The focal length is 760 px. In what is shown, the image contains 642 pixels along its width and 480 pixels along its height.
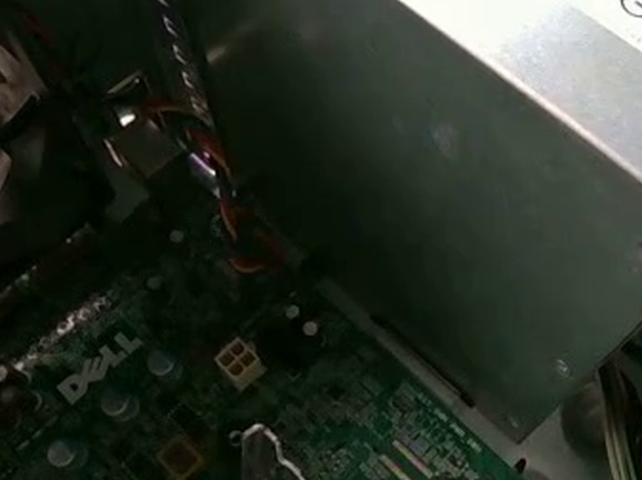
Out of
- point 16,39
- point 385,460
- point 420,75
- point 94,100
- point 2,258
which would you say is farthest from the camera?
point 385,460

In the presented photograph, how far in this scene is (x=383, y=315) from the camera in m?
0.240

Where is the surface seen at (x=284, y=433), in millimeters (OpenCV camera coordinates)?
(-10, 57, 228)

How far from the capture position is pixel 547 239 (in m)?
0.130

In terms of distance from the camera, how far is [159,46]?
0.716 ft

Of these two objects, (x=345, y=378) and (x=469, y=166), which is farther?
(x=345, y=378)

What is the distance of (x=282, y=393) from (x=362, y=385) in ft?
0.079

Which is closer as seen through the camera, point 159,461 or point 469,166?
point 469,166

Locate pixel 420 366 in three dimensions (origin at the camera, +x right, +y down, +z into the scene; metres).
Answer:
(0.032, 0.040, 0.238)

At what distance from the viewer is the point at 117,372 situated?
238mm

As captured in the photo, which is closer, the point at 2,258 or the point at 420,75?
the point at 420,75

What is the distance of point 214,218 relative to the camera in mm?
258

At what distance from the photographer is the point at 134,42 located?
219 mm

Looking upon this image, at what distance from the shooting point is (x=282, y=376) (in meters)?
0.235

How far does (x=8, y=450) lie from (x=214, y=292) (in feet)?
0.239

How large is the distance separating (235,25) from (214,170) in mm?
91

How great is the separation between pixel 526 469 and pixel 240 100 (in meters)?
0.139

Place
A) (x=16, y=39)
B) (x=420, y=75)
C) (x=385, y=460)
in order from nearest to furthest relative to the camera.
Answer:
(x=420, y=75), (x=16, y=39), (x=385, y=460)

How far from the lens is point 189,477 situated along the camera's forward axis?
0.223 meters

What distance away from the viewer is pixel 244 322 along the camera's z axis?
0.795ft

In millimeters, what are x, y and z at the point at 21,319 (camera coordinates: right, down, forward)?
(-91, 24, 247)

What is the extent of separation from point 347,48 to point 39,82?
6.6 cm
